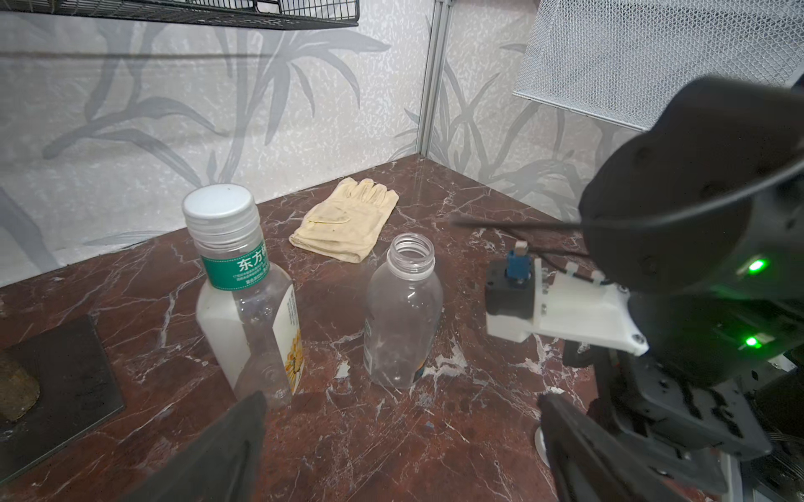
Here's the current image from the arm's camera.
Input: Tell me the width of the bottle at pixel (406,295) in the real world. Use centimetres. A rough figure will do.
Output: 7 cm
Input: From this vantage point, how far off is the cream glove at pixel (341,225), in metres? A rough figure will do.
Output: 0.51 m
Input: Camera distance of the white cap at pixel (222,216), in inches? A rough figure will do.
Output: 7 in
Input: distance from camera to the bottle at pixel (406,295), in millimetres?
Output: 235 mm
